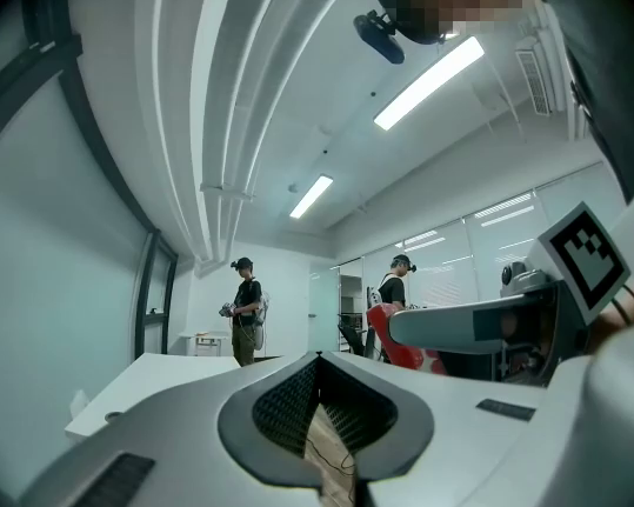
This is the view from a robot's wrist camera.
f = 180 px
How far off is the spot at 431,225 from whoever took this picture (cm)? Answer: 263.8
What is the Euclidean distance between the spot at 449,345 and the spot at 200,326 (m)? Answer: 3.790
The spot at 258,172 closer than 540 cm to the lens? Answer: yes
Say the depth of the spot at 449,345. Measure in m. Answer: 0.088
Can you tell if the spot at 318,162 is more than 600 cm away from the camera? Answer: no
